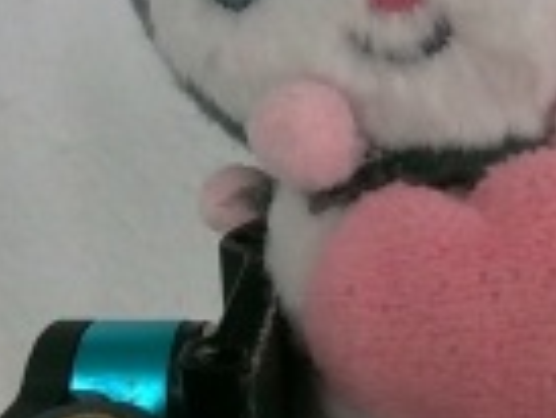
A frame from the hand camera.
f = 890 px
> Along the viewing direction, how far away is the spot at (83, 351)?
Around 8.5 cm.
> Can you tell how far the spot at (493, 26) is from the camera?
I'd say 7.2 cm.
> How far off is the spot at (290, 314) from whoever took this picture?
About 8.3 cm.
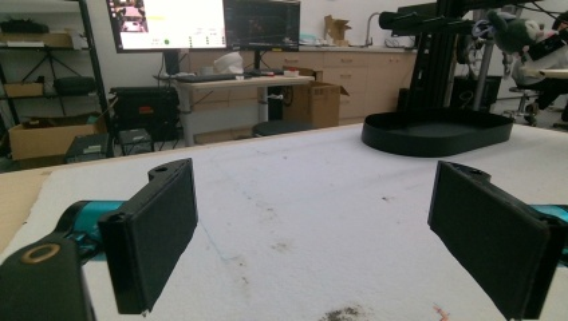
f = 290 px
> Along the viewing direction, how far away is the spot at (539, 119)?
Around 224.5 cm.
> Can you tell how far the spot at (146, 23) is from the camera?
I'd say 147.0 cm.
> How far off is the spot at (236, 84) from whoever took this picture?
About 163.1 cm.
